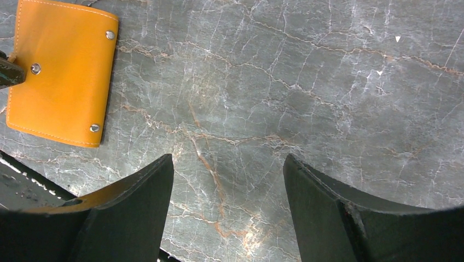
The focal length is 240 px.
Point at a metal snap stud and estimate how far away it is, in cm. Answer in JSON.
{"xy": [36, 66], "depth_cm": 18.1}
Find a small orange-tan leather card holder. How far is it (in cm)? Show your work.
Pixel: (67, 32)
Edge pixels: (21, 66), (109, 79)
Apparent span = √((109 − 21)² + (79 − 66)²) = 89 px
Real span ≈ 6.9 cm
Depth = focal length × real span ÷ apparent span = 240 × 6.9 ÷ 89 = 18.6 cm
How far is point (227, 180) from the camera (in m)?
0.178
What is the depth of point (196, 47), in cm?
17.7
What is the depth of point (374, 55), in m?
0.155
